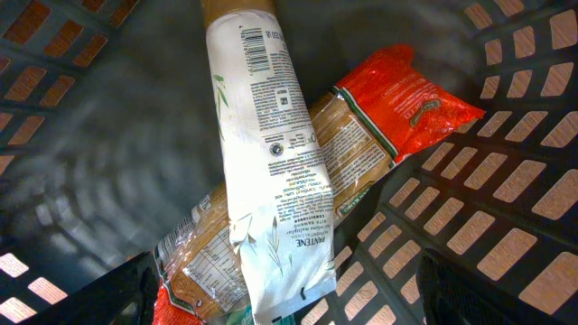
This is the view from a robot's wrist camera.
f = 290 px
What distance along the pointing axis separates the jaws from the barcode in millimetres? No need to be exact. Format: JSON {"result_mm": 116}
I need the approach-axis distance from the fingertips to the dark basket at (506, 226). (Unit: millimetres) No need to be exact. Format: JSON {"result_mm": 43}
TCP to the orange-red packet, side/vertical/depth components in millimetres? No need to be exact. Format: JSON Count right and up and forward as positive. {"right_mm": 59, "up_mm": 15, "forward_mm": 113}
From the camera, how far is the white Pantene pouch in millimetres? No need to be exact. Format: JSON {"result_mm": 179}
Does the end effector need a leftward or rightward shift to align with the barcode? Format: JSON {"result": "left"}
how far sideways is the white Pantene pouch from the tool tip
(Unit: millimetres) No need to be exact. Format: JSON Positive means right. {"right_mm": -11}
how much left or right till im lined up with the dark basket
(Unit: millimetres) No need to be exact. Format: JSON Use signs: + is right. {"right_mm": 106}
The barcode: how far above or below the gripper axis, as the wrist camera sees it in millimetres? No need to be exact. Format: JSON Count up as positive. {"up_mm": 59}
